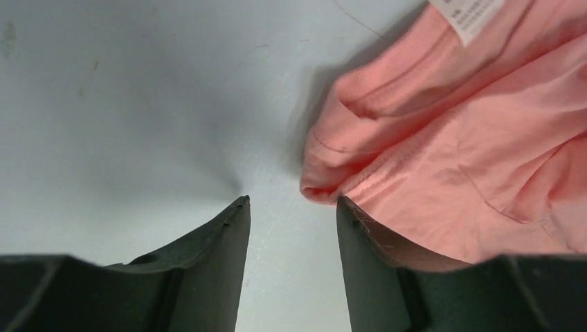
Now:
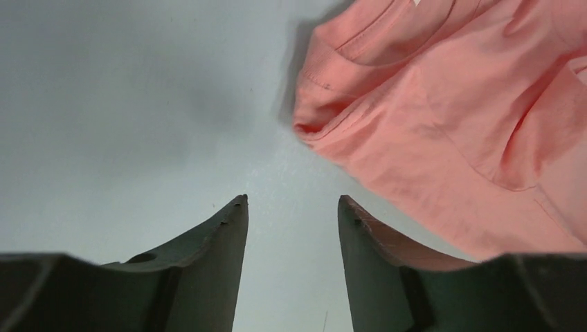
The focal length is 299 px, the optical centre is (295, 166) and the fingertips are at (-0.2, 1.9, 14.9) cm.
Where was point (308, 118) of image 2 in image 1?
[319, 181]
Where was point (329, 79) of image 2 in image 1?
[346, 142]
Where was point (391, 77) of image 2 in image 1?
[422, 128]
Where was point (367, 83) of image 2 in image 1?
[390, 135]
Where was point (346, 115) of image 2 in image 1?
[367, 174]
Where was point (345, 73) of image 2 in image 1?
[365, 132]
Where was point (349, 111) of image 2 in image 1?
[370, 170]
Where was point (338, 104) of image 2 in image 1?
[355, 163]
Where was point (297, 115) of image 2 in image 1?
[307, 178]
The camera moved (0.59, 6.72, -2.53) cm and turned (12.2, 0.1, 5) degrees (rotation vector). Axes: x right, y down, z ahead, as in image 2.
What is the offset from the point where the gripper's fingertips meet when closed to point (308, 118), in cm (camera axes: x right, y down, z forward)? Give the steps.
Same point in image 1: (319, 181)
Lens distortion: small
Without the rotation = (319, 181) rotated by (-12.2, -0.1, -5) degrees = (323, 244)
Disparity in y = 244 - 118 = 126 px
Pixels from centre = 244 - 166 = 78 px
Depth = (focal length * move down - pixels from centre * move ahead) / disparity = (299 * 6.72 - 78 * (-2.53)) / 126 = (2009.28 - (-197.34)) / 126 = 2206.62 / 126 = 17.5 cm
Right of the camera = (x - centre x) * depth / focal length = (308 - 295) * 17.5 / 299 = 0.8 cm
Down from the camera = (y - centre y) * depth / focal length = (118 - 166) * 17.5 / 299 = -2.8 cm
From the fingertips = (right, down, depth) - fingertips = (0.8, -2.8, 17.5) - (-0.2, 1.9, 14.9) = (1.0, -4.7, 2.6) cm
If I closed now, would that point be between the fingertips? no
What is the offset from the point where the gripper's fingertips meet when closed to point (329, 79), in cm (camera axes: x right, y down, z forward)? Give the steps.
Same point in image 1: (346, 142)
Lens distortion: small
Without the rotation = (346, 142) rotated by (-12.2, -0.1, -5) degrees = (346, 201)
Disparity in y = 201 - 79 = 122 px
Pixels from centre = 201 - 166 = 35 px
Depth = (focal length * move down - pixels from centre * move ahead) / disparity = (299 * 6.72 - 35 * (-2.53)) / 122 = (2009.28 - (-88.55)) / 122 = 2097.83 / 122 = 17.2 cm
Right of the camera = (x - centre x) * depth / focal length = (329 - 295) * 17.2 / 299 = 2.0 cm
Down from the camera = (y - centre y) * depth / focal length = (79 - 166) * 17.2 / 299 = -5.0 cm
From the fingertips = (right, down, depth) - fingertips = (2.0, -5.0, 17.2) - (-0.2, 1.9, 14.9) = (2.2, -6.9, 2.3) cm
If I closed now, would that point be between the fingertips? no
